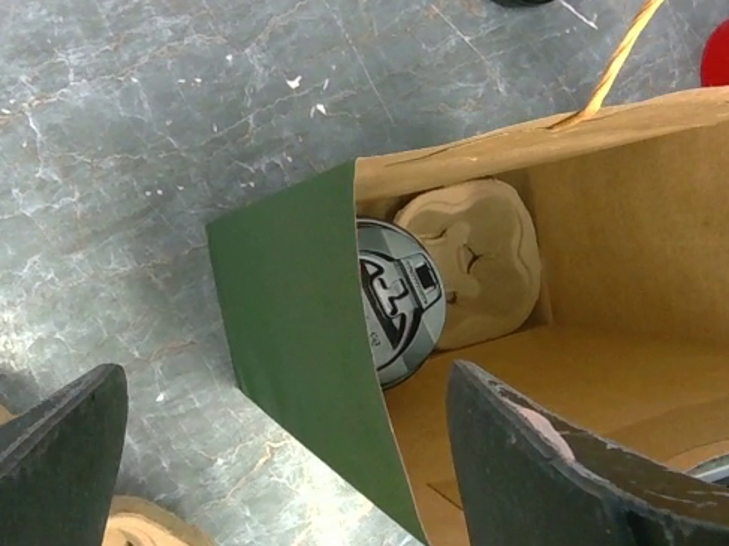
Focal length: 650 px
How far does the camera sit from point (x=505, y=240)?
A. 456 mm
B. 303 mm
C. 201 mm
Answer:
A
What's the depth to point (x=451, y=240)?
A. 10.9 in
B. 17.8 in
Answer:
B
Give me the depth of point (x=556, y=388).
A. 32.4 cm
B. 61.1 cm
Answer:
A
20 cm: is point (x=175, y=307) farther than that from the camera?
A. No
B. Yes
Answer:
B
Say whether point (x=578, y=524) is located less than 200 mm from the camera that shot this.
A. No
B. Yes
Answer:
B
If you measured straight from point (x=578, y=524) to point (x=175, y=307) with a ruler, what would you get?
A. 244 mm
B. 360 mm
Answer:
B
